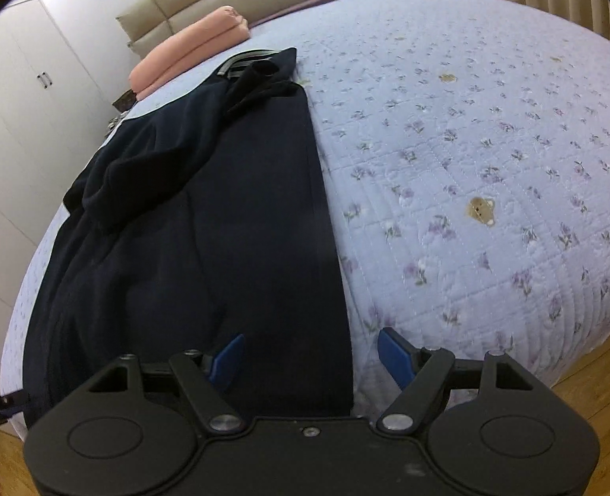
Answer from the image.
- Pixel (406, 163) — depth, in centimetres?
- Approximately 20.1 cm
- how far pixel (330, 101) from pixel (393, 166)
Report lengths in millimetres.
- Approximately 149 mm
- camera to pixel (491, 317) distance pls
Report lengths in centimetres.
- Approximately 12.2 cm
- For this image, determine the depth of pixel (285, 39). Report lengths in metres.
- Approximately 0.706 m
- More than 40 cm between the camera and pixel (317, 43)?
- Yes
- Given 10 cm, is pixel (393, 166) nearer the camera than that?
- No
